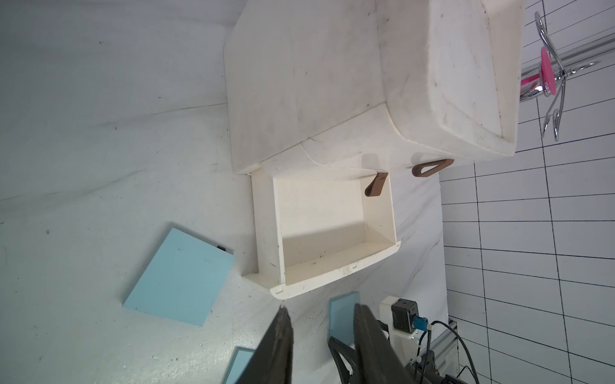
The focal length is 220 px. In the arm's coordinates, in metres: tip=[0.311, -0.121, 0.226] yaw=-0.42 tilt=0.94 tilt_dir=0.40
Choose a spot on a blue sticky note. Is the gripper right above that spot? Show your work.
Blue sticky note: pixel (178, 287)
Where the gripper would land: (195, 263)
Offset right in the picture ≈ -0.014 m
Offset up in the picture ≈ -0.022 m
Picture right, in the arm's axes = (cos(yaw), sin(yaw)) = (cos(-0.42), sin(-0.42)) = (0.913, -0.408)
Picture up, in the arm's axes = (-sin(yaw), cos(yaw)) = (0.408, 0.913)
Move = offset right * picture right + offset up * picture up = -0.014 * (0.913, -0.408) + (-0.022) * (0.408, 0.913) = (-0.022, -0.014) m
New position = tip + move = (0.311, -0.121) + (-0.022, -0.014) = (0.289, -0.135) m
Distance to move = sqrt((-0.022)^2 + (-0.014)^2) = 0.026 m
Lined up (within 0.02 m)? 0.026 >= 0.02, so no
